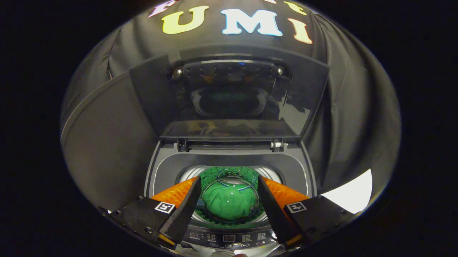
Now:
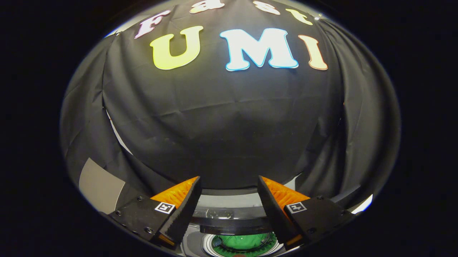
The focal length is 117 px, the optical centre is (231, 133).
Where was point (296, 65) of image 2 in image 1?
[280, 34]
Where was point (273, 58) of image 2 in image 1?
[261, 28]
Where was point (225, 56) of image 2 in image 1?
[223, 25]
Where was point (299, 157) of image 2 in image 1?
hidden
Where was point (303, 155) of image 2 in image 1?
hidden
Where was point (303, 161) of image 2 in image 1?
hidden
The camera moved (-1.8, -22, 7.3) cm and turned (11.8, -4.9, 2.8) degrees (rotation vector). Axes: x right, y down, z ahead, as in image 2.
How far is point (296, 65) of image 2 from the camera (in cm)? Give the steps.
Match in image 1: (280, 34)
Lens distortion: too large to triangulate
Depth: about 43.6 cm
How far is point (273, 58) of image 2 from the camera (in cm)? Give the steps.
Match in image 1: (261, 28)
Lens distortion: too large to triangulate
Depth: about 42.7 cm
